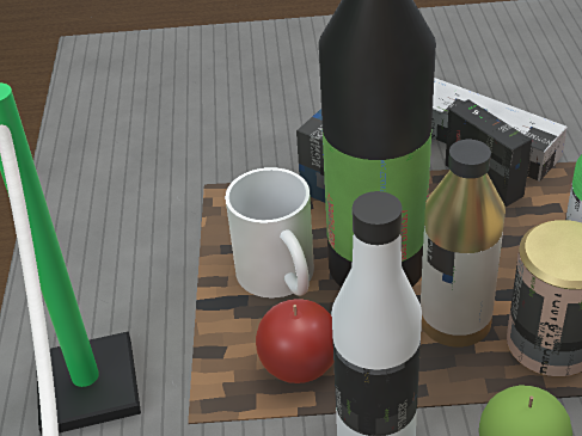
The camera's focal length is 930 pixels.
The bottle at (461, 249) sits 692 millimeters from the camera.
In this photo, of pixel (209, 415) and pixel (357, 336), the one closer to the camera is pixel (357, 336).
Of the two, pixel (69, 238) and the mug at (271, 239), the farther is pixel (69, 238).
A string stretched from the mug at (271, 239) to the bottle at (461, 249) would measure 166 millimeters.
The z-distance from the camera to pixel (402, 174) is 724 millimeters.
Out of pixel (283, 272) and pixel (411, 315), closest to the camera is pixel (411, 315).
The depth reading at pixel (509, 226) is 871 millimeters.
